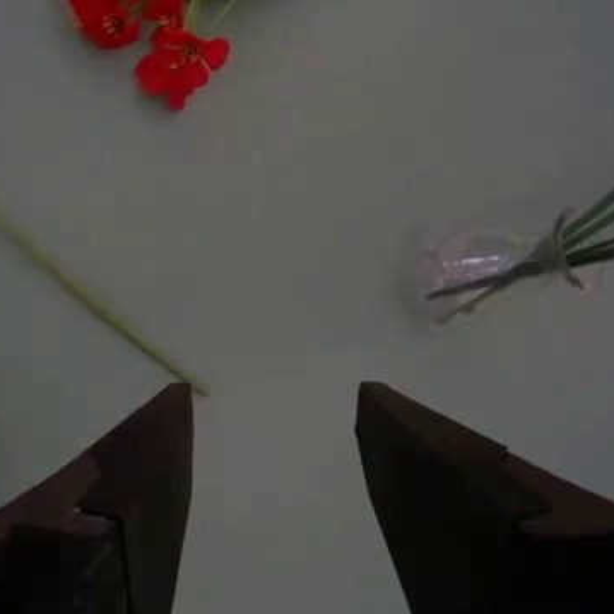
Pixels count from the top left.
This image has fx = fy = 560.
If the arm picks up the green stem at 2,223 and sets it down on the red petal at 218,48, is its sideways motion in the image rightward?

Yes.

If the arm must stay on the far side of the red petal at 218,48 from the green stem at 2,223, which side of the red petal at 218,48 should it be on, left or right?

Right.

